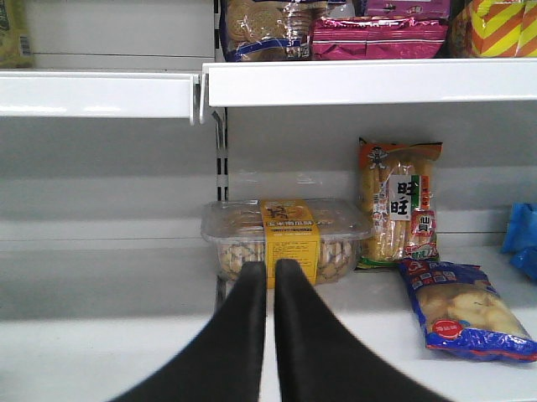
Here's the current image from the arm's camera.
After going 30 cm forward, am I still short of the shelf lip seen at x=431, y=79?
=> No
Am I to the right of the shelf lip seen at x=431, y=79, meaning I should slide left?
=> No
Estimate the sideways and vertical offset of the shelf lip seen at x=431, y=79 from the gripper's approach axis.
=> 12.0 cm to the right; 3.7 cm up
